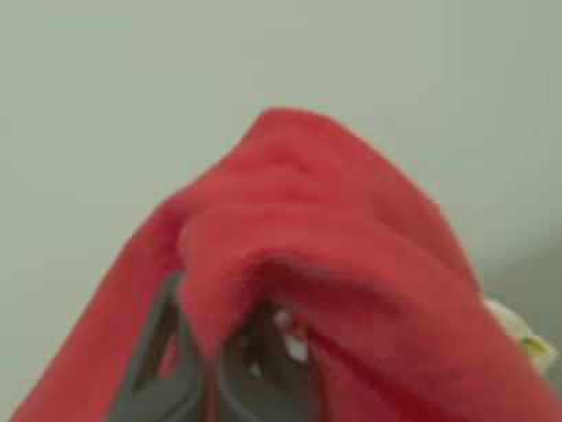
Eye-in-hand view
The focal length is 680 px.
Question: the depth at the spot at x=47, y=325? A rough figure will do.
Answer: 22 inches

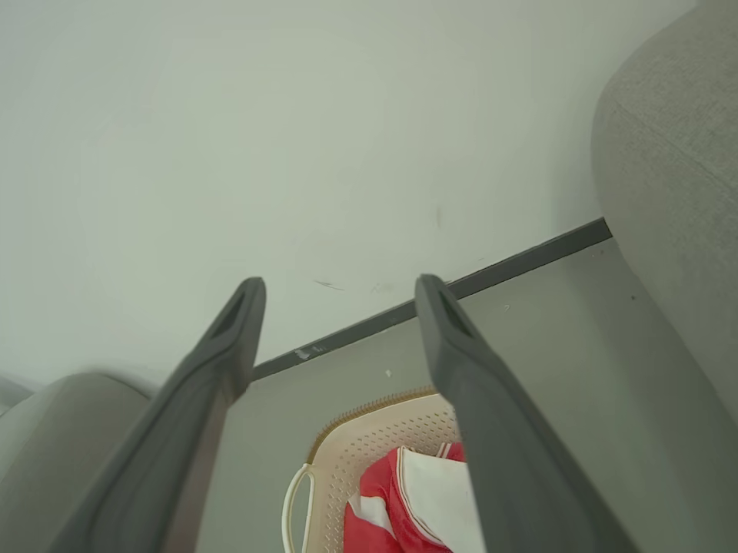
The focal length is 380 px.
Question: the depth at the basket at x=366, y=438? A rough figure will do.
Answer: 21 inches

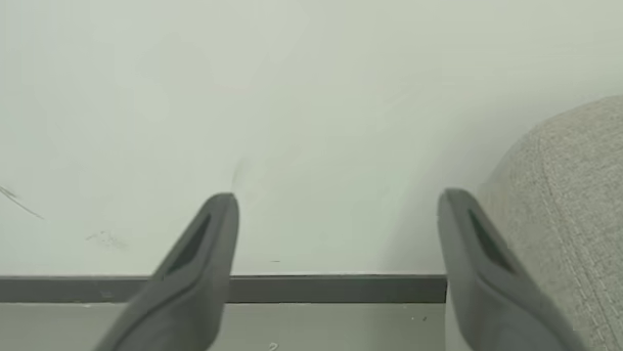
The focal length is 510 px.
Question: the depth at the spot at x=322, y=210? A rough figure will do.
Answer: 20 inches

